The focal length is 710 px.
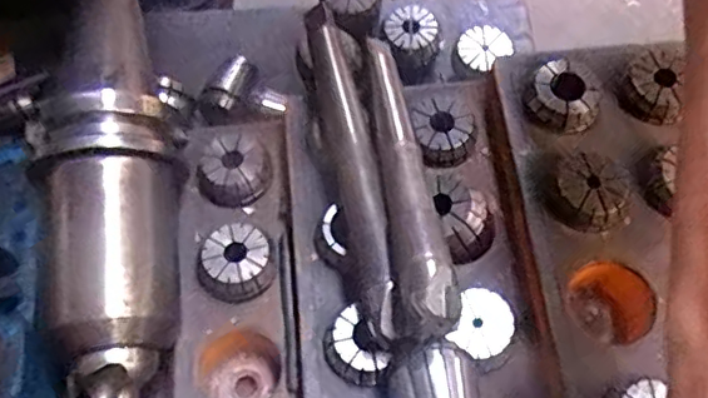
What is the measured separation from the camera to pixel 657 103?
287 mm

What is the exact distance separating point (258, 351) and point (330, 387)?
0.061 meters

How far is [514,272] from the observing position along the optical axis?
11.45 inches

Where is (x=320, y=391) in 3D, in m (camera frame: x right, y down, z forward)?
(-0.013, 0.072, 0.266)

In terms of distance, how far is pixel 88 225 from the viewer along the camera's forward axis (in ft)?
0.914

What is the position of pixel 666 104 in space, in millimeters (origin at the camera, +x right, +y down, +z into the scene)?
(129, -39, 286)

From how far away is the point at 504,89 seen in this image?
11.85 inches

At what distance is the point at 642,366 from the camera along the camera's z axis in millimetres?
248

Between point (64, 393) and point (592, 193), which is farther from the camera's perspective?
point (64, 393)

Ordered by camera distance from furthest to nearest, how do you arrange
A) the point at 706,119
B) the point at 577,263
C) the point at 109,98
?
the point at 109,98 → the point at 577,263 → the point at 706,119

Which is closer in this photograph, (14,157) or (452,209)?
(452,209)

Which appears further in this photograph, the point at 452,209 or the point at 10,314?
the point at 10,314

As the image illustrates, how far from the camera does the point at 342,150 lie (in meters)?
0.291

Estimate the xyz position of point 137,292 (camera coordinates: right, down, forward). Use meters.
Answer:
(-0.081, 0.035, 0.271)

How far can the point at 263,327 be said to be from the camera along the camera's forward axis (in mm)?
298

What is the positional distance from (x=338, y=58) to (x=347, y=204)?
2.80 inches

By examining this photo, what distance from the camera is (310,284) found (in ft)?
0.936

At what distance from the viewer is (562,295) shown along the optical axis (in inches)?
10.32

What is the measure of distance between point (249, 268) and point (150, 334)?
0.155 ft

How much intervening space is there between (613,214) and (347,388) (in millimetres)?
122

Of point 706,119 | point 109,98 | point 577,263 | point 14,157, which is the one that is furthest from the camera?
point 14,157

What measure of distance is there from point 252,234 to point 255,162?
3.6 centimetres

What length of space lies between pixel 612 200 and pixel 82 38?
0.227 metres
